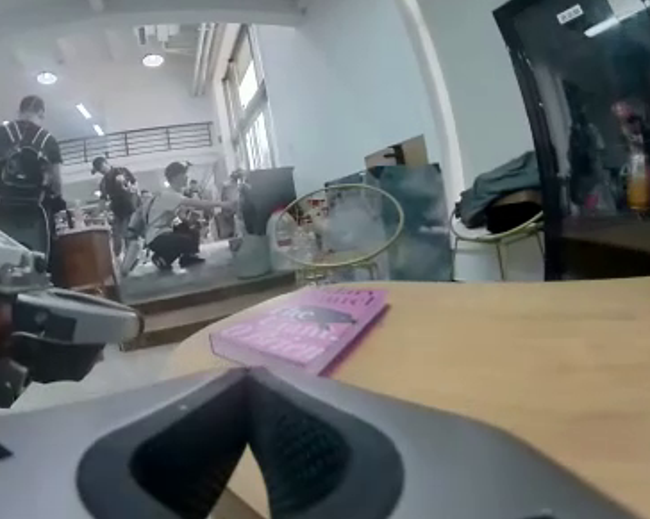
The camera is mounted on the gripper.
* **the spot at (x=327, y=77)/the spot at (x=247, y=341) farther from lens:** spot at (x=327, y=77)
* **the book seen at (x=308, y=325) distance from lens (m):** 0.35
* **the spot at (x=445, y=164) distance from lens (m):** 1.60
